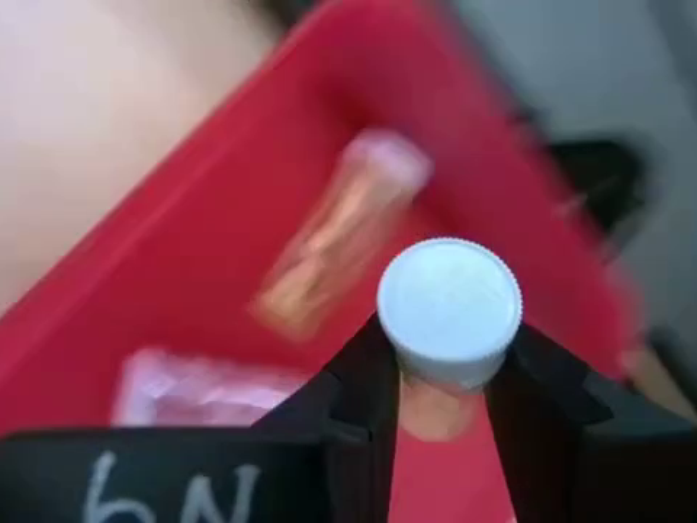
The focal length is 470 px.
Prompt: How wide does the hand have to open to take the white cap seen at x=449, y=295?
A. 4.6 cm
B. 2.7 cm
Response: B

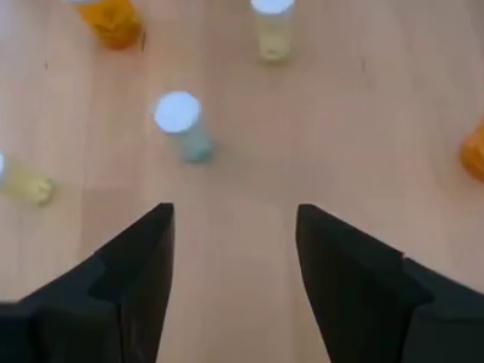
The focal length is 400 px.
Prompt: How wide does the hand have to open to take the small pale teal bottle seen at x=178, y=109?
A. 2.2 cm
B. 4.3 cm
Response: A

